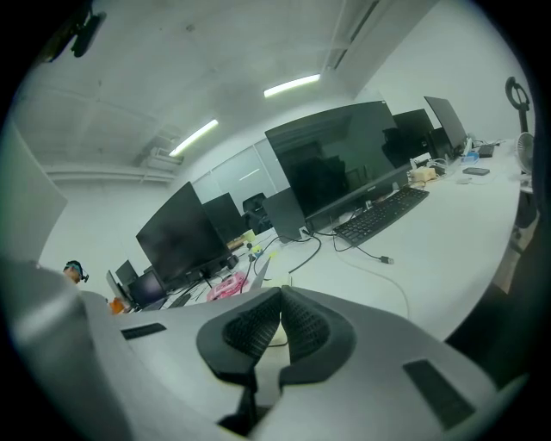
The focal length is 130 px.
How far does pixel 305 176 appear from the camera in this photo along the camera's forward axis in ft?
1.521

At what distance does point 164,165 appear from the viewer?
8.686 feet

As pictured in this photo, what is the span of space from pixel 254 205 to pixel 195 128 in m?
3.135

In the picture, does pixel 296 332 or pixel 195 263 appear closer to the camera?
pixel 296 332

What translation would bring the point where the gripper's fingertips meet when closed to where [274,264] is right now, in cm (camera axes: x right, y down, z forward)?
(-0.6, 12.6, 41.6)

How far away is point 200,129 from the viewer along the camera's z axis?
2.119m

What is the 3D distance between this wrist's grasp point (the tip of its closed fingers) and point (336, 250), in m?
0.365

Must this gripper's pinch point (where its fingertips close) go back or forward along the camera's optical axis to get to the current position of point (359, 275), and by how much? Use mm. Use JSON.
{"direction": "forward", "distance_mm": 160}

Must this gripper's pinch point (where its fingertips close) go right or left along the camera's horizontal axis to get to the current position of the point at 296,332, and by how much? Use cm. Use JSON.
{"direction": "right", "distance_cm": 2.1}

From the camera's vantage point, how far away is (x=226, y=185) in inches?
124.55

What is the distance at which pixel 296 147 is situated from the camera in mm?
444

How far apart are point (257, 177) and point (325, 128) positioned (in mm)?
2871

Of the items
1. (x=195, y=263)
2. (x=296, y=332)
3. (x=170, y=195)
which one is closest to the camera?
(x=296, y=332)

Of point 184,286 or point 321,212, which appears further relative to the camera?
point 184,286

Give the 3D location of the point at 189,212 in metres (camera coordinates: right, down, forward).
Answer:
(-0.386, -0.040, 0.514)

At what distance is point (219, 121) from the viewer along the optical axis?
281.8 cm

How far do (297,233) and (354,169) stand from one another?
388mm

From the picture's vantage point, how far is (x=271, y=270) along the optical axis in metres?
0.492

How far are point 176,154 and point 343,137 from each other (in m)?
3.334

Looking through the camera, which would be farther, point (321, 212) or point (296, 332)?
point (321, 212)

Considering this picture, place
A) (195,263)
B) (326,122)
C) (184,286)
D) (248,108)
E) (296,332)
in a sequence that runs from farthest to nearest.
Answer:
(248,108) > (184,286) > (195,263) > (326,122) > (296,332)

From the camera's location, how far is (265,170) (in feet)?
10.158

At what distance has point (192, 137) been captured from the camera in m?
2.173

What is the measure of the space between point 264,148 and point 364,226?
3234 mm

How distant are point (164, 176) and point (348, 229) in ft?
13.731

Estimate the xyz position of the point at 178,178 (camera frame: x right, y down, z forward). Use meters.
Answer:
(-2.833, -1.229, 3.139)

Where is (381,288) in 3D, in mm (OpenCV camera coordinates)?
(206, 131, 201)
